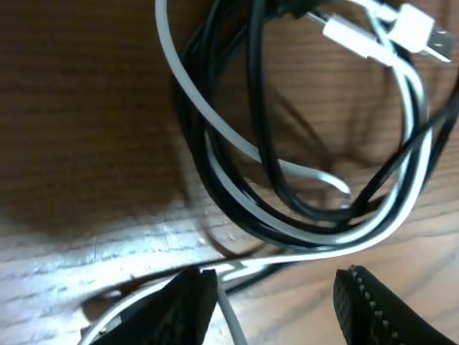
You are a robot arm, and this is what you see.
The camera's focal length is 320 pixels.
If the coil at pixel (314, 143) were nudged slightly to the left in the image, would the gap between it and the white plug at pixel (414, 28) in the photo shrink?
no

A gripper sweeps horizontally across the image from the right edge to the left edge. Which does it pass first, the coil at pixel (314, 143) or the white plug at pixel (414, 28)?
the white plug

